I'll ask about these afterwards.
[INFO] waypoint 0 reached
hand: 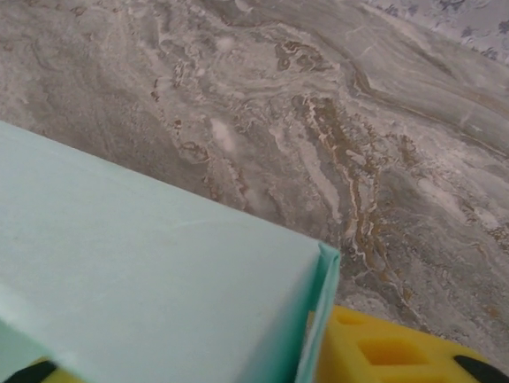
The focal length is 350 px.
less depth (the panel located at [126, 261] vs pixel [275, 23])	the panel located at [126, 261]
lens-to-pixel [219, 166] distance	23.2 cm
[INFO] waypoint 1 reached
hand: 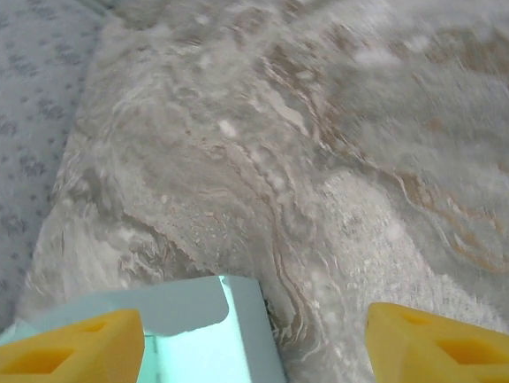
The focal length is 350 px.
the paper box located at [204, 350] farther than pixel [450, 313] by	10.5 cm
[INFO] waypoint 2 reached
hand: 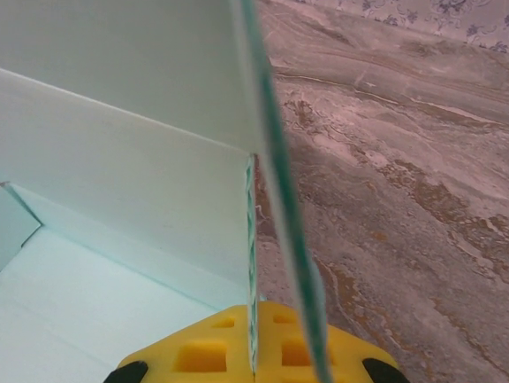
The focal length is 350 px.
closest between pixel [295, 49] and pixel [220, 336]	pixel [220, 336]
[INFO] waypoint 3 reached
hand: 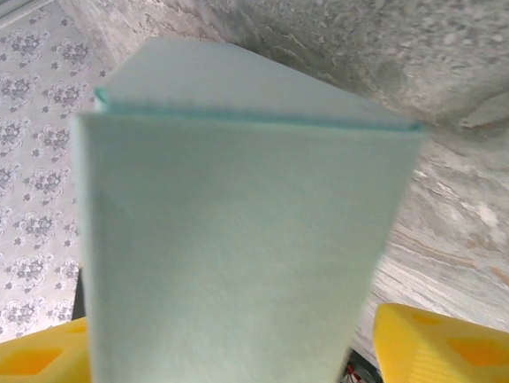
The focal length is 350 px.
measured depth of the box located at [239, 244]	6.5 cm
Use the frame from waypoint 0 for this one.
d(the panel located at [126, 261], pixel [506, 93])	36.0 cm
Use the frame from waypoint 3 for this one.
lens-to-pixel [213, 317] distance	7.2 cm
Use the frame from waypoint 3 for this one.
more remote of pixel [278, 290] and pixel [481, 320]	pixel [481, 320]
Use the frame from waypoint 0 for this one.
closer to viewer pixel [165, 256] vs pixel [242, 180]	pixel [165, 256]
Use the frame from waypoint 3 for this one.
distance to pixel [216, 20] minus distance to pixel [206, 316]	9.8 cm
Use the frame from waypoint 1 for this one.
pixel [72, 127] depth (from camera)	64.8 cm
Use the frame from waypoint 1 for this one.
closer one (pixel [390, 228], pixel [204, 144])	pixel [390, 228]
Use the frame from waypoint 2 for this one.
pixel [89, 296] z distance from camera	17.5 cm
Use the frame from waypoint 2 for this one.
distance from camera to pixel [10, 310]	17.1 cm
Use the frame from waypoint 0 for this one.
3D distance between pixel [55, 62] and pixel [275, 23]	20.1 cm
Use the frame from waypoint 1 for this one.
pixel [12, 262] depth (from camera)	63.5 cm
